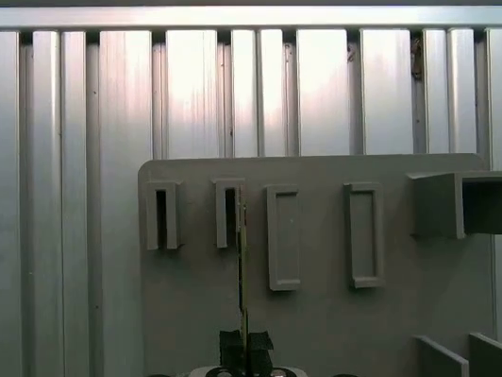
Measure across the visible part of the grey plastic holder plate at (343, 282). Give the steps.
Real size ≈ 20.6 cm
Opposite edges: (142, 280), (491, 273)
Size in the image = √((491 − 142)² + (280 − 273)²) = 349 px
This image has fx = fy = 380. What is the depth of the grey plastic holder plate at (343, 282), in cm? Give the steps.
Depth = focal length × real size ÷ size in the image = 380 × 20.6 ÷ 349 = 22.4 cm
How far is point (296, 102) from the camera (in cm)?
22.7
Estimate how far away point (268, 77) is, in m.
0.227
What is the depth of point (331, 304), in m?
0.217
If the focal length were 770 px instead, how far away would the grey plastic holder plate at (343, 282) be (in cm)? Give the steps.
Depth = focal length × real size ÷ size in the image = 770 × 20.6 ÷ 349 = 45.4 cm
